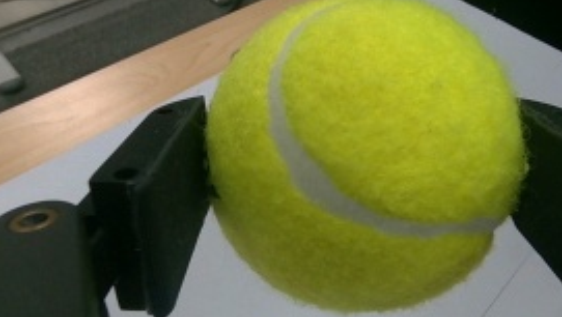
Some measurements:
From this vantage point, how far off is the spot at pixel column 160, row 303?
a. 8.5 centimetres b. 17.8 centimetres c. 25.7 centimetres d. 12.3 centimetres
a.
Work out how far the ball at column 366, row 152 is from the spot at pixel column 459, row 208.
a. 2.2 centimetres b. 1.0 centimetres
a.
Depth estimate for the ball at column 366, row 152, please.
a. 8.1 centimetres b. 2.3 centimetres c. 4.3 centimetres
a.
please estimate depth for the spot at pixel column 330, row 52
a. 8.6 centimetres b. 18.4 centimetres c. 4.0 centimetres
a.
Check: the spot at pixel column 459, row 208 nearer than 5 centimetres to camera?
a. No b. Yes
a.
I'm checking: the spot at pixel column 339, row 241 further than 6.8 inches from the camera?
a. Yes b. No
b.
